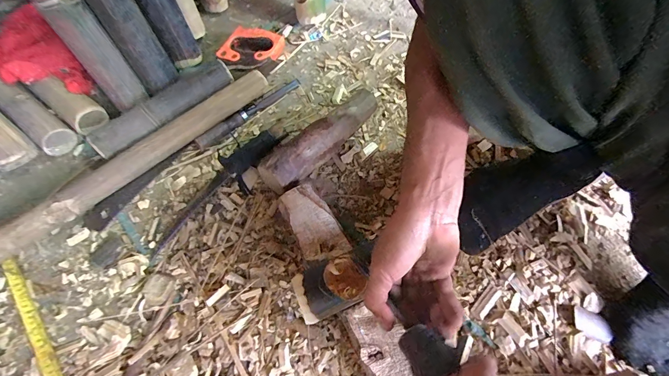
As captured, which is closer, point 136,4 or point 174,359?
point 174,359

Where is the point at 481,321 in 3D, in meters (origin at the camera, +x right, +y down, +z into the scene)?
(0.217, 0.198, 0.467)

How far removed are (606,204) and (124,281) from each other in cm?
80.0

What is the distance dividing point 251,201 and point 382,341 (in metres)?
0.304

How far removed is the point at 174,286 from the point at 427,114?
433mm

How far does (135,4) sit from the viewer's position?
522 mm

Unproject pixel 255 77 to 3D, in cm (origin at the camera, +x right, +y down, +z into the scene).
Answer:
(-14.8, -20.6, 59.1)

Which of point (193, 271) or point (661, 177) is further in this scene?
point (193, 271)

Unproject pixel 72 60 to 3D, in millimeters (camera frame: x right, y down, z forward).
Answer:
(-498, -243, 601)

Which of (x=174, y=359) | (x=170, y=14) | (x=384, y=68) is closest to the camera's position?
(x=174, y=359)

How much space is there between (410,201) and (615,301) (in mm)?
415

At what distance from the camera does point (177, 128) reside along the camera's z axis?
0.545 meters

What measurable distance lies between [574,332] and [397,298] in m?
0.304

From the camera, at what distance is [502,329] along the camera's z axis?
0.459 metres

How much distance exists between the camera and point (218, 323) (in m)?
0.455

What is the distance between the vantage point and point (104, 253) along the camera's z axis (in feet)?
1.640

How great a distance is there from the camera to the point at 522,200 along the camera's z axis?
40.6 centimetres

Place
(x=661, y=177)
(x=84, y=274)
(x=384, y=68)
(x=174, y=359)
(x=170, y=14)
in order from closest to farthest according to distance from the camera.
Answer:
1. (x=661, y=177)
2. (x=174, y=359)
3. (x=84, y=274)
4. (x=170, y=14)
5. (x=384, y=68)

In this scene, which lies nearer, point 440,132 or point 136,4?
point 440,132

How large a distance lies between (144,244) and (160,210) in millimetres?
60

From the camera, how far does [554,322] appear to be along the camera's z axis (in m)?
0.462

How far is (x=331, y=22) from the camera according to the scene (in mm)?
727

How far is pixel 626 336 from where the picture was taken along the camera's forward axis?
0.442 m
